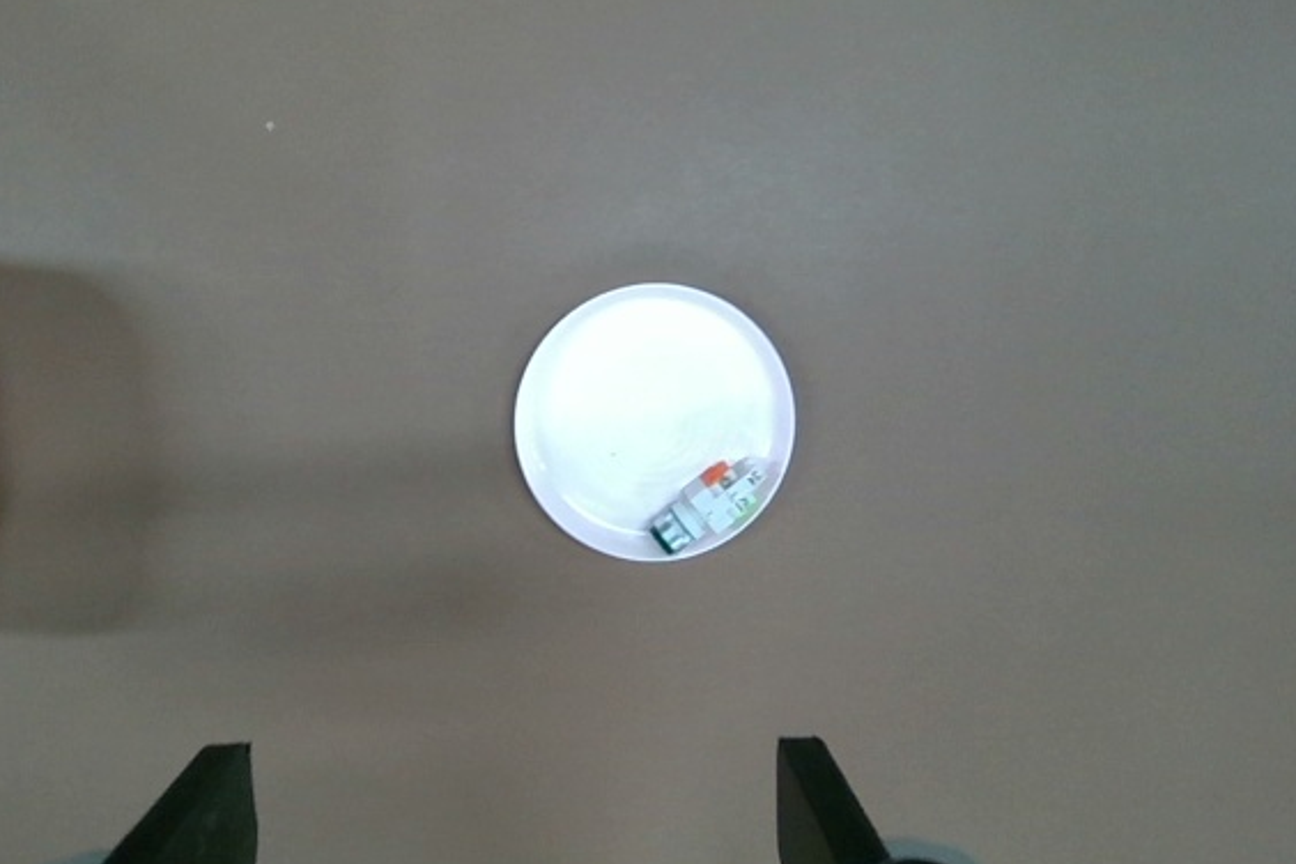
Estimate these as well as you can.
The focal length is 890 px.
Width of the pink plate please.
I'd say 18.7 cm.

